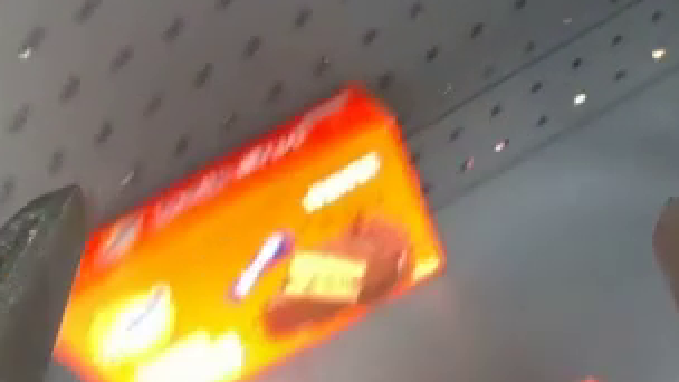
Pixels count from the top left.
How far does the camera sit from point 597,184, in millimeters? It's 388 mm away.
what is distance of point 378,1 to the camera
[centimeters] Point 378,1 sits about 33.2 cm away.
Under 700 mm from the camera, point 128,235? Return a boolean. True
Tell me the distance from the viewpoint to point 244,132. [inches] Its depth is about 13.4 in.
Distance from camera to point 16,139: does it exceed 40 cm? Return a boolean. False
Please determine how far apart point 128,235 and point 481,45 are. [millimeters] The distance is about 192 mm.
